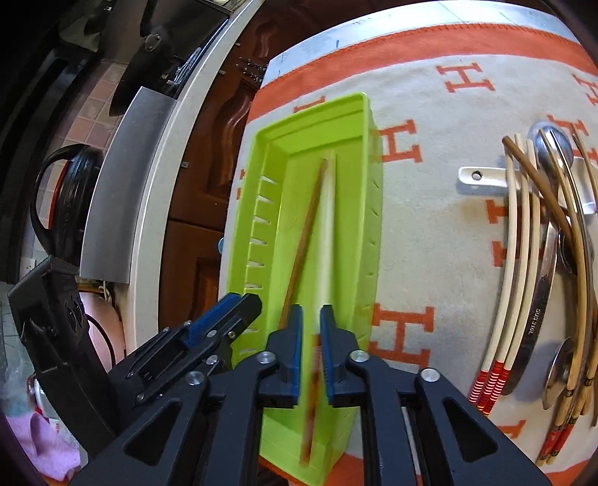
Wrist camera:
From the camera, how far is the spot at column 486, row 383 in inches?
It's 3.8 inches away.

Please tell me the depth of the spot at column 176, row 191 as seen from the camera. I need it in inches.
12.0 inches.

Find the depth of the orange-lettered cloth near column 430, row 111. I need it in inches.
Somewhere near 5.6 inches.

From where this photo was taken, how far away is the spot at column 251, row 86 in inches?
It's about 16.4 inches away.

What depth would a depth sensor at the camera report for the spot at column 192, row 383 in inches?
Estimated at 2.4 inches.

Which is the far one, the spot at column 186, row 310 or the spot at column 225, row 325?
That's the spot at column 186, row 310.

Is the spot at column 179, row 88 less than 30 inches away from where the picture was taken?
yes

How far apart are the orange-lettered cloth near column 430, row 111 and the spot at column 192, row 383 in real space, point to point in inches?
Approximately 9.1 inches.

